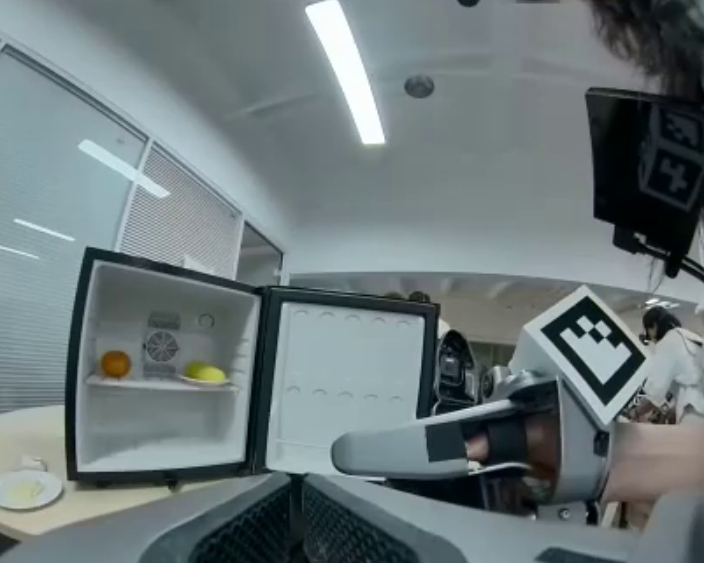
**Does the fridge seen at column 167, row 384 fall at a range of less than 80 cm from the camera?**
yes

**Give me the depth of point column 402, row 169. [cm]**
327.4 cm

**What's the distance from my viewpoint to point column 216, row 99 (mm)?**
2071 mm

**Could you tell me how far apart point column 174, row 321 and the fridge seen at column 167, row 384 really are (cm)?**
21.6 cm

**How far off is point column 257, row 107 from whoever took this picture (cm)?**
236.9 cm

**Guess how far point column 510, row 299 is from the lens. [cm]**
329.9 cm

